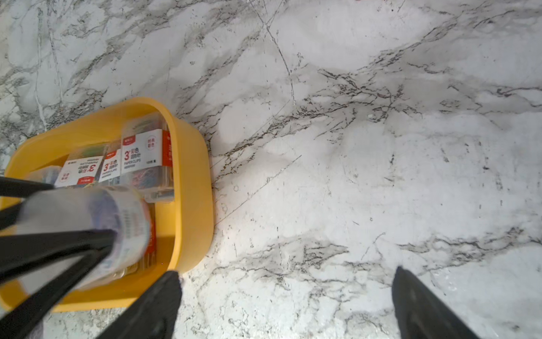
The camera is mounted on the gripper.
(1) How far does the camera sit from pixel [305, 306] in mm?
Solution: 232 mm
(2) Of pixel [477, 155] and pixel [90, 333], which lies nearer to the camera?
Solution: Pixel [477, 155]
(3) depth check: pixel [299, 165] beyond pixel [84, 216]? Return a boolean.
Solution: True
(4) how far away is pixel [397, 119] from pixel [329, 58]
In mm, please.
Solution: 86 mm
